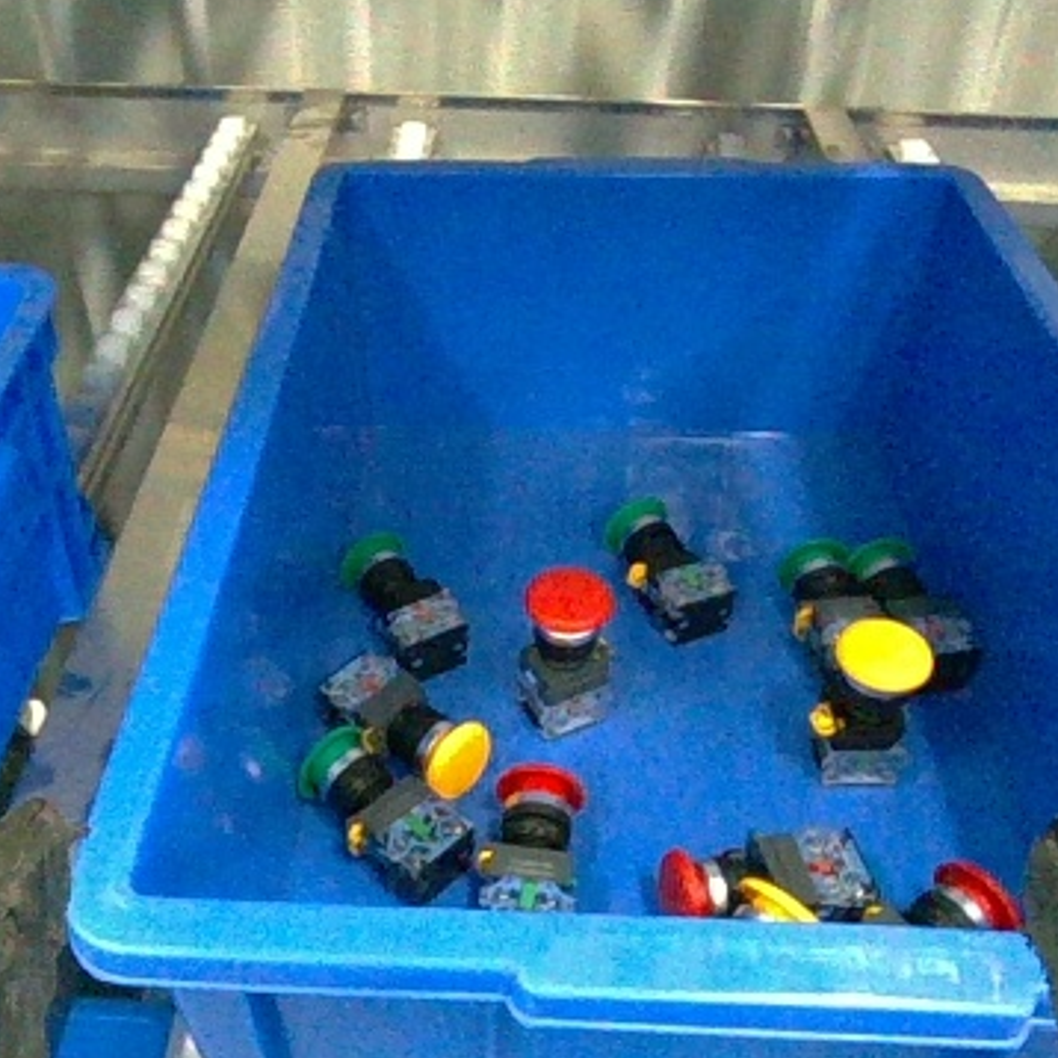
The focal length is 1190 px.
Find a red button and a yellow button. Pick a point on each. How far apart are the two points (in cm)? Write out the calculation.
Red button: at (565, 601), depth ~ 51.8 cm
Yellow button: at (882, 660), depth ~ 50.7 cm
Offset across the image ~ 13.7 cm
Depth offset = 51.8 - 50.7 = 1.1 cm
Straight-line distance = sqrt(offset across the image**2 + depth offset**2) = sqrt(13.7**2 + 1.1**2) = 13.7 cm
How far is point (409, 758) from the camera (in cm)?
52.1
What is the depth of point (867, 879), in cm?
45.7
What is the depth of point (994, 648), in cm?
53.3
